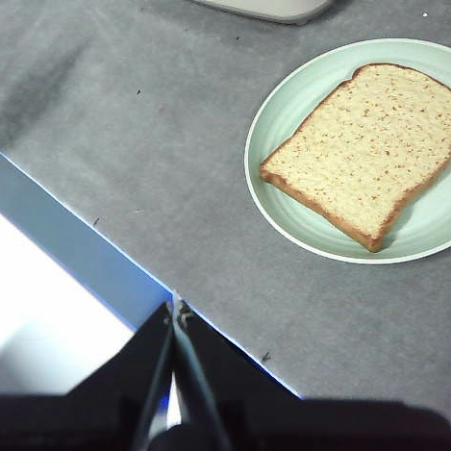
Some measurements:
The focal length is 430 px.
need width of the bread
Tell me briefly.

The true width of the bread is 14 centimetres.

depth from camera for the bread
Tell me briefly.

From where the picture was taken, the bread is about 34 centimetres away.

